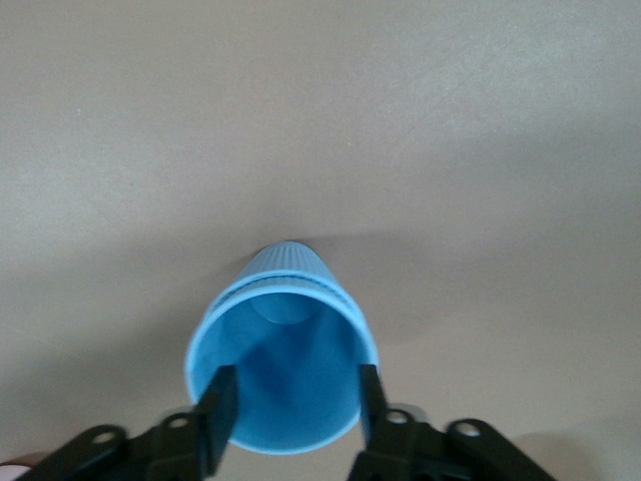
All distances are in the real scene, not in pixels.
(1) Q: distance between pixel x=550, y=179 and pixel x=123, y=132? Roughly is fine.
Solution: roughly 306 millimetres
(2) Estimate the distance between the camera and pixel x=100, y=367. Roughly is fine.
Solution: Estimated at 315 millimetres.
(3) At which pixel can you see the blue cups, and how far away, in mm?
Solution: x=282, y=350, 241 millimetres
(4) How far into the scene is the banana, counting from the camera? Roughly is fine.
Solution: The camera can't see the banana from here.
